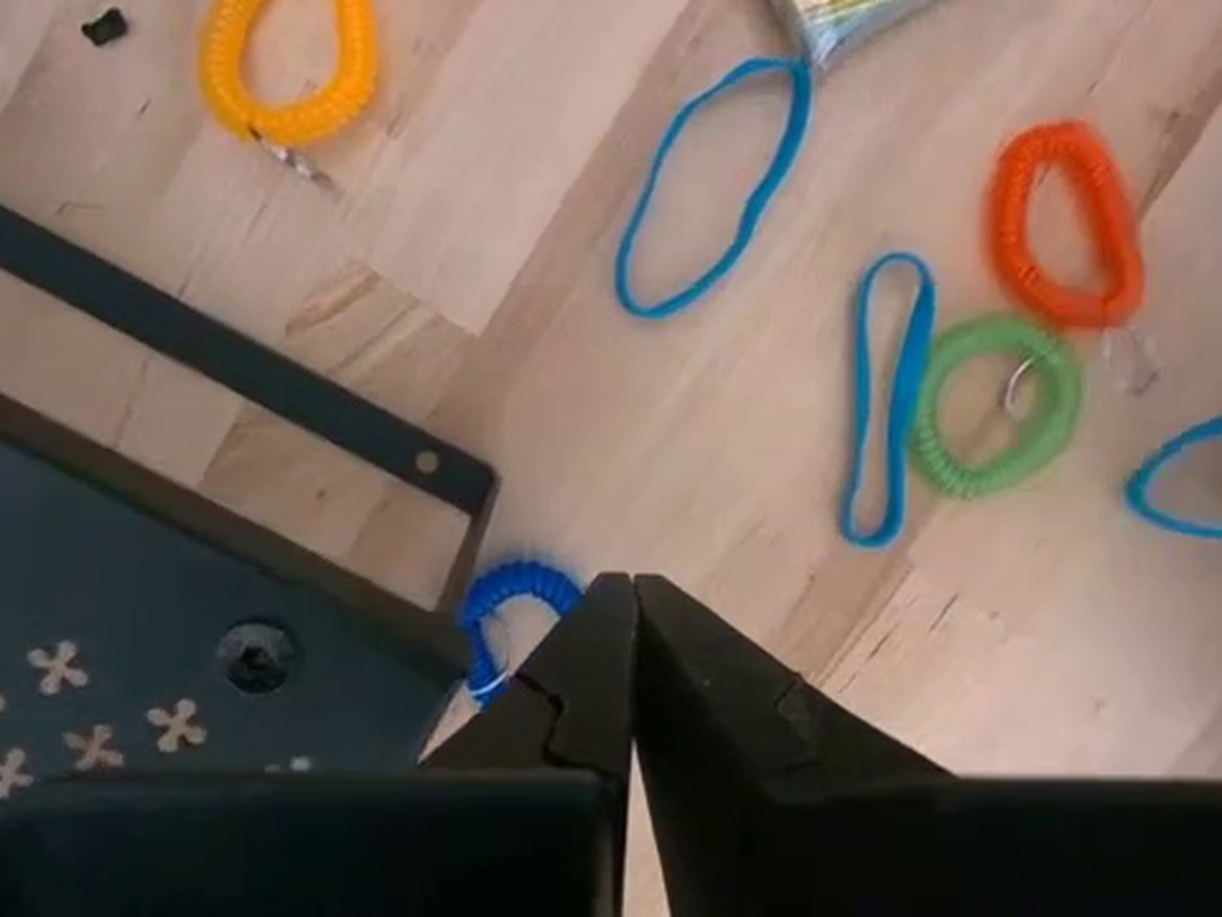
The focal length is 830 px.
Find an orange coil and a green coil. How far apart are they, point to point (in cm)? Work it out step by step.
Orange coil: at (1065, 143), depth ~ 22.0 cm
Green coil: at (1004, 332), depth ~ 22.9 cm
Offset across the image ~ 5.1 cm
Depth offset = 22.9 - 22.0 = 0.9 cm
Total distance = sqrt(offset across the image**2 + depth offset**2) = sqrt(5.1**2 + 0.9**2) = 5.2 cm
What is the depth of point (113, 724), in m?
0.102
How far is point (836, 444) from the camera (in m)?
0.236
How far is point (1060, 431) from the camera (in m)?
0.235
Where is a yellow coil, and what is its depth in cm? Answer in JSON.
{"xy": [311, 118], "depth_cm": 21.3}
